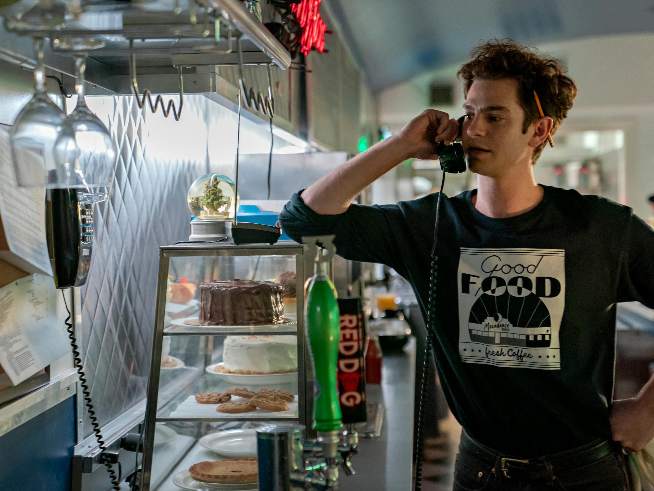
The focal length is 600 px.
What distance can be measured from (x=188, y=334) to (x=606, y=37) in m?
7.19

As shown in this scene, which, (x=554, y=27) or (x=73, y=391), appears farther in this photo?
(x=554, y=27)

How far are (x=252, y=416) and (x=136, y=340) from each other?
2.20ft

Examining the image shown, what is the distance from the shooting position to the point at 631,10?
229 inches

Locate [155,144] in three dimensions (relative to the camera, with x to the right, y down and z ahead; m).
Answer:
(-0.63, -0.37, 2.18)

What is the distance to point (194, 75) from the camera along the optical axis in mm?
1407

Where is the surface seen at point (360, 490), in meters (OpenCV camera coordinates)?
(0.09, 0.64, 1.57)

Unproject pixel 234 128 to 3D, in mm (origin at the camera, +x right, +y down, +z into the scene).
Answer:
(-443, -560, 2865)

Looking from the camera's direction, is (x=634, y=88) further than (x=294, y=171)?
Yes

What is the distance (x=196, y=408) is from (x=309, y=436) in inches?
12.9

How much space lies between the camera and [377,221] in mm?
1764

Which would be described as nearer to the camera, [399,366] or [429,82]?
[399,366]

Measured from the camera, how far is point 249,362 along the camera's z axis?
185cm

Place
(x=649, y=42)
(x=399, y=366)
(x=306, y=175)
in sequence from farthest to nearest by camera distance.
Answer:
1. (x=649, y=42)
2. (x=399, y=366)
3. (x=306, y=175)

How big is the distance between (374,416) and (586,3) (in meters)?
4.69

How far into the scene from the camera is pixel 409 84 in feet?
25.1

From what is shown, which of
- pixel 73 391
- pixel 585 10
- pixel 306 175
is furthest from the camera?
pixel 585 10

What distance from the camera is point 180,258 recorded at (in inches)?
65.2

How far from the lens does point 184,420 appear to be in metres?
1.57

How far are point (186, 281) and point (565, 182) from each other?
7.30m

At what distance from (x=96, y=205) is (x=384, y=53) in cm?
444

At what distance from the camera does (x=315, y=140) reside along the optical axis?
3059 mm

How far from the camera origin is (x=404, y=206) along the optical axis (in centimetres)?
179
